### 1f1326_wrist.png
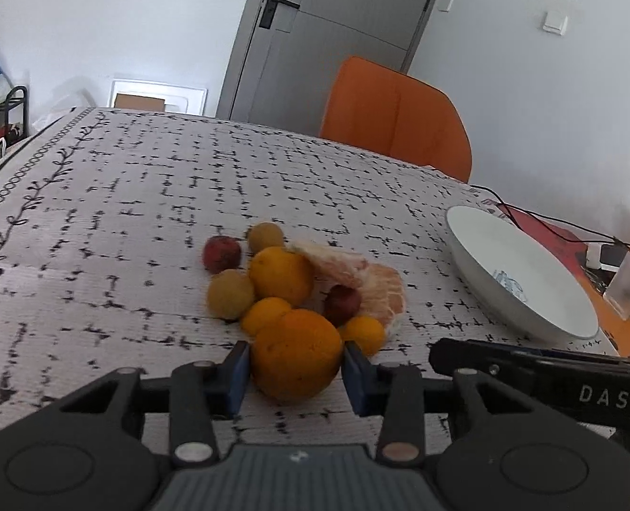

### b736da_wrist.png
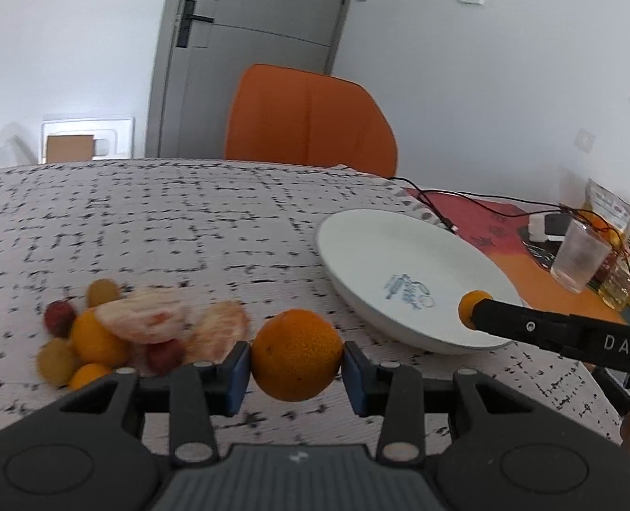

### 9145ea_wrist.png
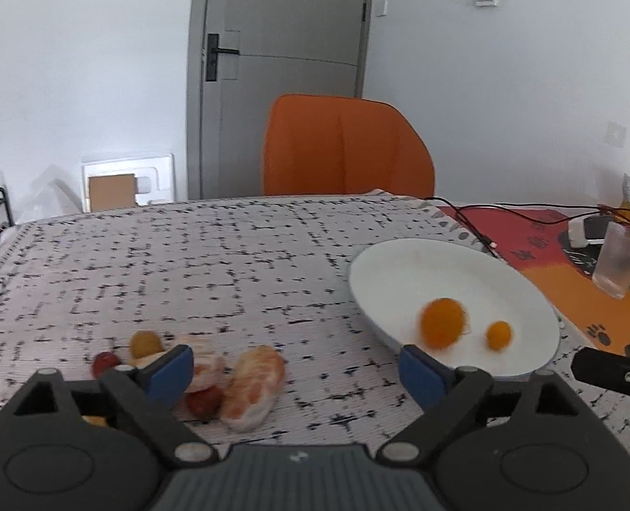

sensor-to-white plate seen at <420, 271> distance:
0.360 meters
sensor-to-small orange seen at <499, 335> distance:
0.269 meters
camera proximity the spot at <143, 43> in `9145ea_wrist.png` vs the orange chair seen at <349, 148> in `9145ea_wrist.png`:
The orange chair seen at <349, 148> in `9145ea_wrist.png`
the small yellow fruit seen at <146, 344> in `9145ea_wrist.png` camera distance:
0.224 meters
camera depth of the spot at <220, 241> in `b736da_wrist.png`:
0.312 meters
